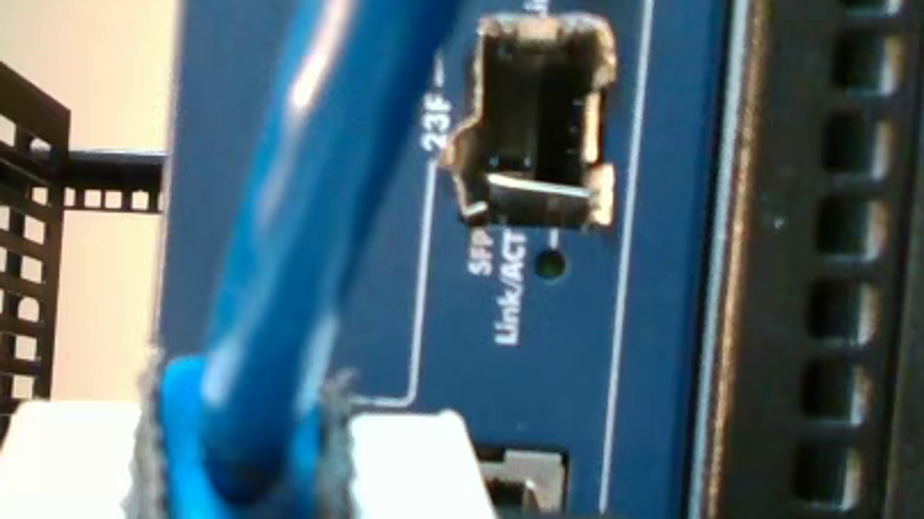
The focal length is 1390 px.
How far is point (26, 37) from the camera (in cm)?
83.8
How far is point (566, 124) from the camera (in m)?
0.11
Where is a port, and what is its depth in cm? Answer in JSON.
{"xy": [527, 154], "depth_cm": 11.1}
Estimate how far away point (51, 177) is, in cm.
54.3
